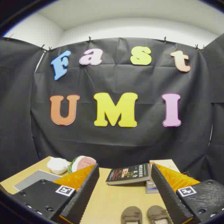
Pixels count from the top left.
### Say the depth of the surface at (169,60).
31.7 inches.

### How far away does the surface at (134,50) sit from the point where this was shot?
33.2 inches.

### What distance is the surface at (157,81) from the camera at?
32.2 inches.

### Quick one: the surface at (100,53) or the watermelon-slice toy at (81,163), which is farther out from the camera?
The surface at (100,53).

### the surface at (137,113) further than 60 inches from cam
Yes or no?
No.

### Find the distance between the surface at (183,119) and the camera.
30.1 inches.

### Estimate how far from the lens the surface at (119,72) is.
34.2 inches.

